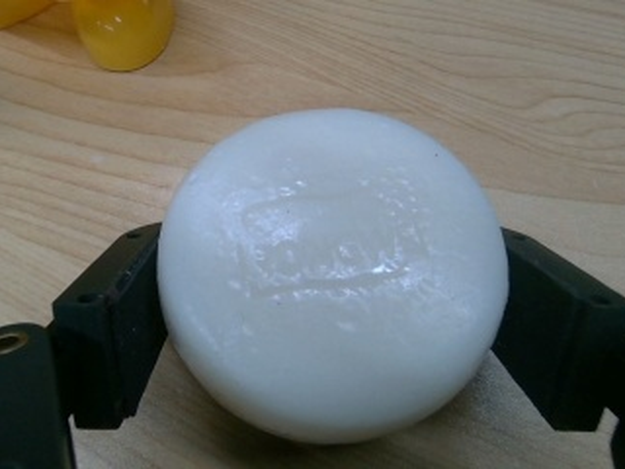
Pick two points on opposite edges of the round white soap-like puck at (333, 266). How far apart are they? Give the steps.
Physical size ≈ 6.0 cm
Opposite edges: (333, 110), (333, 442)
Apparent size = 442 - 110 = 332 px
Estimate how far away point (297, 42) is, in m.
0.149
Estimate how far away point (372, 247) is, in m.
0.070
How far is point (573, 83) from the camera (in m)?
0.138
